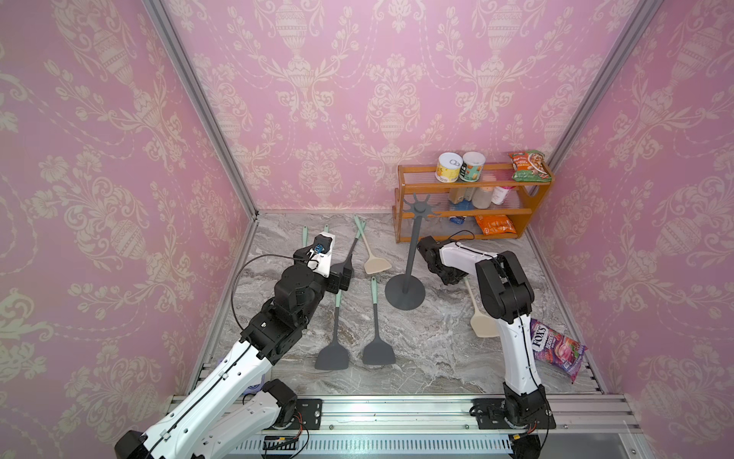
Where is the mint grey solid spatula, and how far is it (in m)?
(380, 352), 0.835 m
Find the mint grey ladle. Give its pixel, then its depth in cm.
(334, 356), 85.5 cm
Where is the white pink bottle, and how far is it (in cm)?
(500, 192), 98.5 cm
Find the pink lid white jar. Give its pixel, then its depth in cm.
(482, 197), 101.0 cm
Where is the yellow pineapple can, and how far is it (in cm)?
(447, 170), 87.7 cm
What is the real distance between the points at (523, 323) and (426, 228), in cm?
61.7
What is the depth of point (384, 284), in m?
1.009
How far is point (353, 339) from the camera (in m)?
0.887
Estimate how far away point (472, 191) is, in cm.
101.3
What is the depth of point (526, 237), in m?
1.148
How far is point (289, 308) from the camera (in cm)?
50.3
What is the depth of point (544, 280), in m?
1.020
